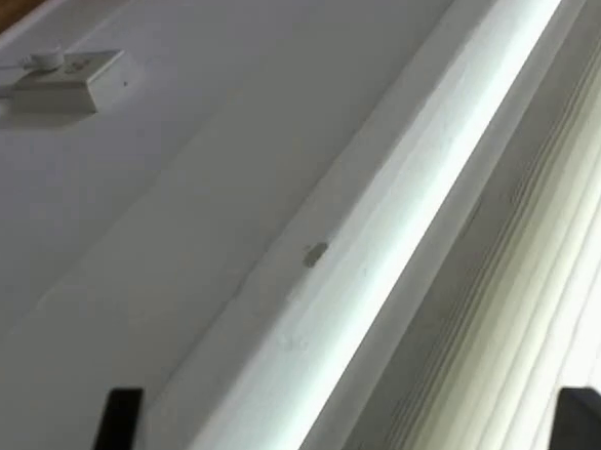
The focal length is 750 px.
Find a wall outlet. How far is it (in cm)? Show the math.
Location: (95, 76)
Edge pixels: (12, 86), (137, 79)
Apparent span = √((137 − 12)² + (86 − 79)²) = 125 px
Real span ≈ 13.4 cm
Distance = focal length × real span ÷ apparent span = 750 × 13.4 ÷ 125 = 80.4 cm
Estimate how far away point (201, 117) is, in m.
0.67
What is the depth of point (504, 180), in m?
0.31
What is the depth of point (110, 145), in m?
0.69
